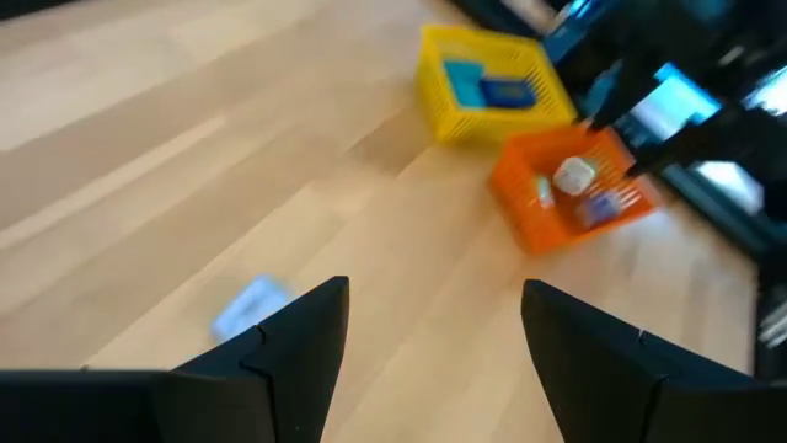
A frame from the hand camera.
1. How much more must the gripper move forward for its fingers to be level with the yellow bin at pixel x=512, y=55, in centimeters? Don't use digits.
Forty centimetres
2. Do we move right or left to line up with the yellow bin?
Right
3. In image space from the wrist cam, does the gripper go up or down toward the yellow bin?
Up
